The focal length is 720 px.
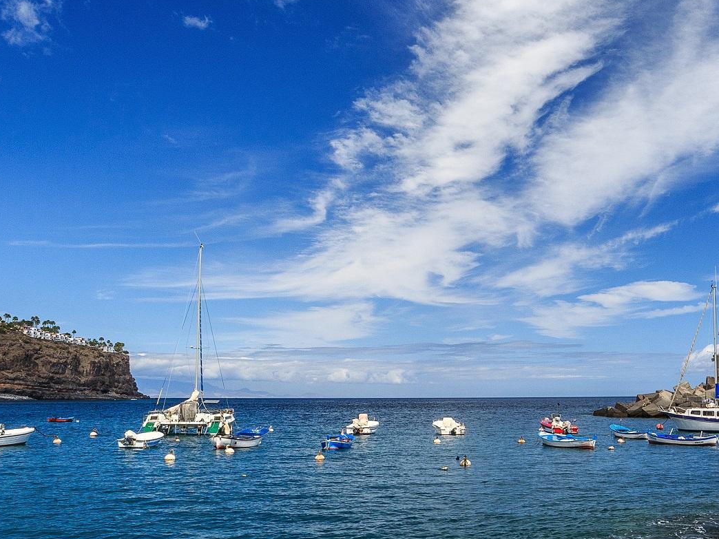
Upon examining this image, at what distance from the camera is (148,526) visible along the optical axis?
30.3m

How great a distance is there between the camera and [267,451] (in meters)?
64.7

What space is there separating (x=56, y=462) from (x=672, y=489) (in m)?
43.1

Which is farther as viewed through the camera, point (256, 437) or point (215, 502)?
point (256, 437)

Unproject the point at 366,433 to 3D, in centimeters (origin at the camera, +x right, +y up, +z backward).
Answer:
(153, -1806, -7997)

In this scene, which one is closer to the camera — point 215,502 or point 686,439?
point 215,502

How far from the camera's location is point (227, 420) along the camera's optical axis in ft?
228

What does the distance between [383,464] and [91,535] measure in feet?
85.5

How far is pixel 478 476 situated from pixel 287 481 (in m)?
11.5

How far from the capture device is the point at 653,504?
105 ft

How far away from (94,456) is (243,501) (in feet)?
99.2

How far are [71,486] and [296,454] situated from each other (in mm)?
20918

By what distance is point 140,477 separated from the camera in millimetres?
47097

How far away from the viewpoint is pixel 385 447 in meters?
66.9

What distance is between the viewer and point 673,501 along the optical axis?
3280 cm

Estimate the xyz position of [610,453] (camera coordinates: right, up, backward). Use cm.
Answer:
(2117, -1551, -5776)

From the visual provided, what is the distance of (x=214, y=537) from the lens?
27711mm

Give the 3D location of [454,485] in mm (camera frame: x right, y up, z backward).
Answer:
(5629, -12259, -40459)

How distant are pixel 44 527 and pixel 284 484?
14074 millimetres

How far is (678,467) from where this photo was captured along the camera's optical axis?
46.3 meters
